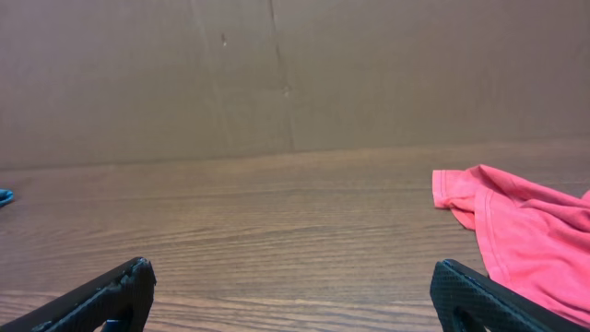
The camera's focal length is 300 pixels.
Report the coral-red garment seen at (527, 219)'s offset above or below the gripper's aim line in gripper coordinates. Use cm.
The up/down offset of the coral-red garment seen at (527, 219) from the tool axis, in the gripper's own frame, is 12.6 cm down.

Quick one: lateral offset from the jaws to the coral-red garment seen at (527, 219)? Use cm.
For the fingers to line up with the coral-red garment, the hand should shift 26.7 cm right.

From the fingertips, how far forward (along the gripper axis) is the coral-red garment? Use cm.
Along the tool axis, the coral-red garment sits beyond the tool tip by 21.2 cm.

